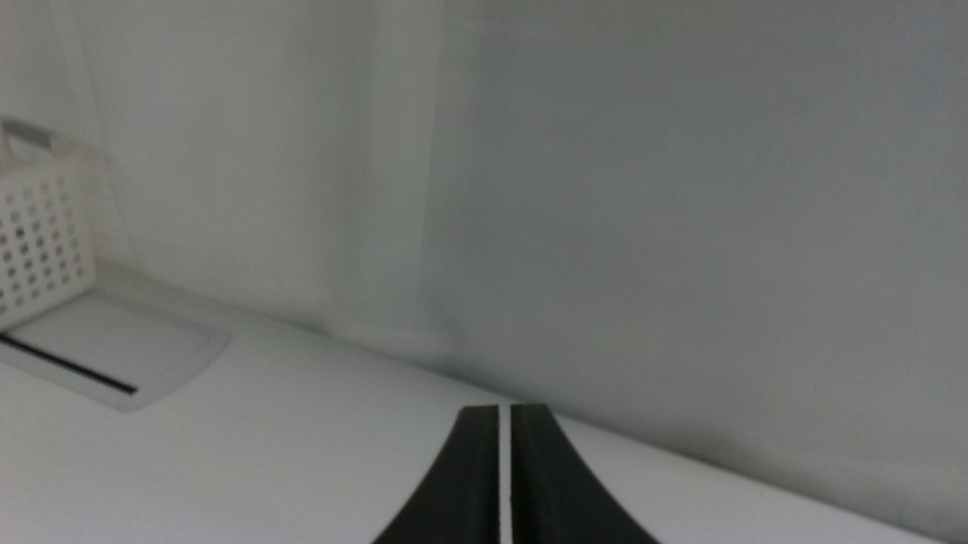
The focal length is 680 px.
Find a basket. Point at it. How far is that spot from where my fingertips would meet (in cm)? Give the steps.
Where the fingertips would meet: at (516, 459), depth ≈ 11.9 cm
Basket: at (46, 236), depth ≈ 65.1 cm
Ahead = object depth - fingertip depth = 65.1 - 11.9 = 53.2 cm
Right of the fingertips ≈ -41.3 cm
Down from the fingertips ≈ -6.9 cm
Distance = √(ahead² + right² + down²) = √(53.2² + (-41.3)² + (-6.9)²) = 67.7 cm
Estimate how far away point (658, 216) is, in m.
0.515
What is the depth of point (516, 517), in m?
0.101
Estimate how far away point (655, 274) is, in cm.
53.7
